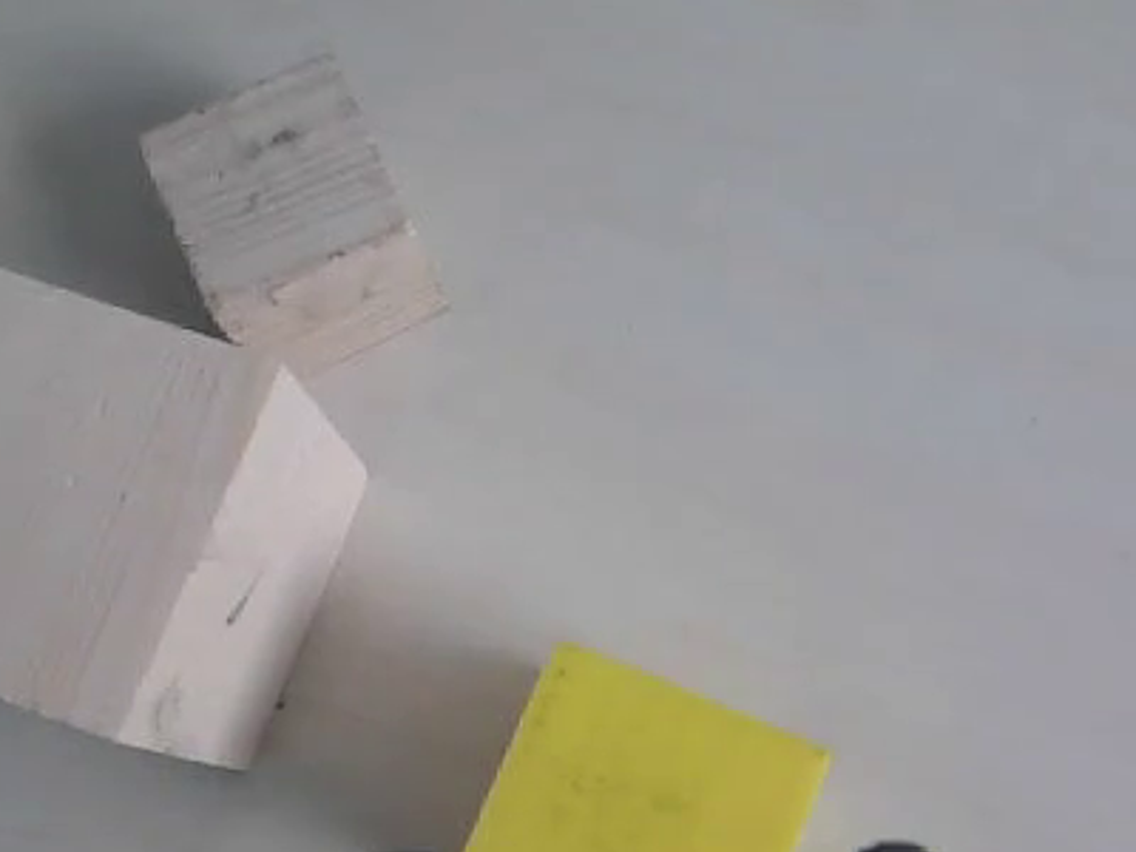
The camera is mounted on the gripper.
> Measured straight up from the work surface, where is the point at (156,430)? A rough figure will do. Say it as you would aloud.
Three inches.
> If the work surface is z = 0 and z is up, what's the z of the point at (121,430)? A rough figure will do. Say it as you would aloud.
Three inches.
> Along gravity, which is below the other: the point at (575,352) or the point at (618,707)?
The point at (575,352).
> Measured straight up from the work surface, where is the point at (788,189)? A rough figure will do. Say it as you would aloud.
Zero inches.
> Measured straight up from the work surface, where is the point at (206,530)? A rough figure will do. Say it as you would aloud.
Three inches.
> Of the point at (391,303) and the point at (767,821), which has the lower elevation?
The point at (391,303).
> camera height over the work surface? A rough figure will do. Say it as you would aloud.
Thirteen inches.
